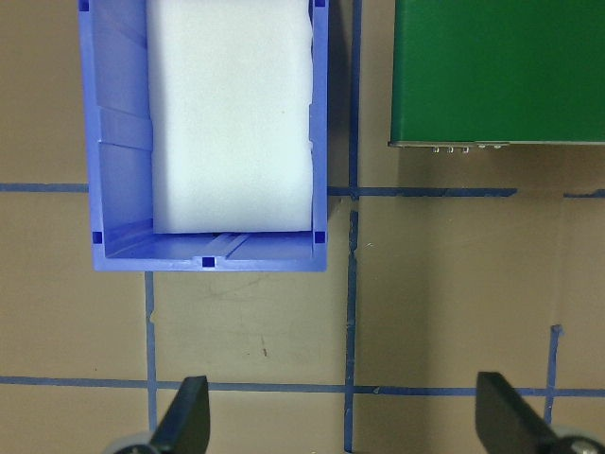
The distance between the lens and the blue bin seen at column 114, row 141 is 39.0cm.
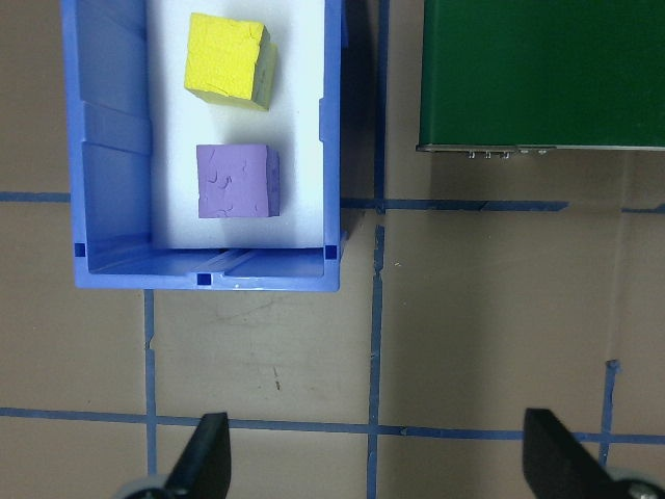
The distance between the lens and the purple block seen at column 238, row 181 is 39.6cm.
